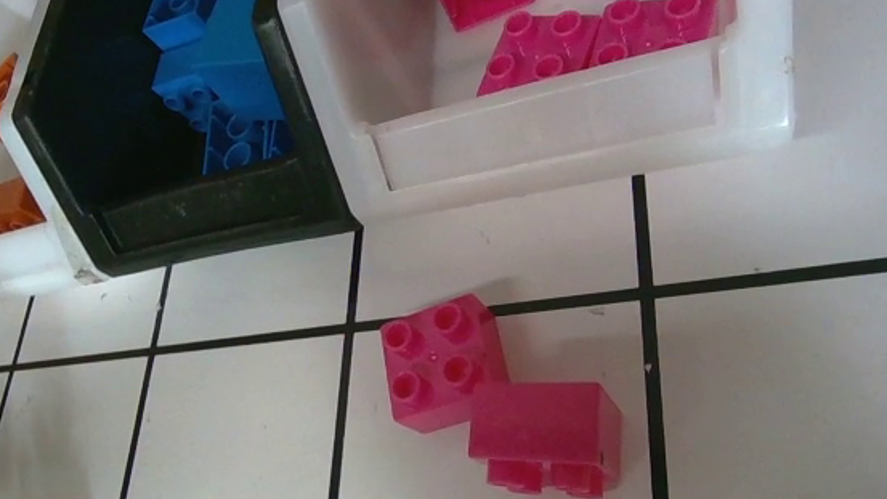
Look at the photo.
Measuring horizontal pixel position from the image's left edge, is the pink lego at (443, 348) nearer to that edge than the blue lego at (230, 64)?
no
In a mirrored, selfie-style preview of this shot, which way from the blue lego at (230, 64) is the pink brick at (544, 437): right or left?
left
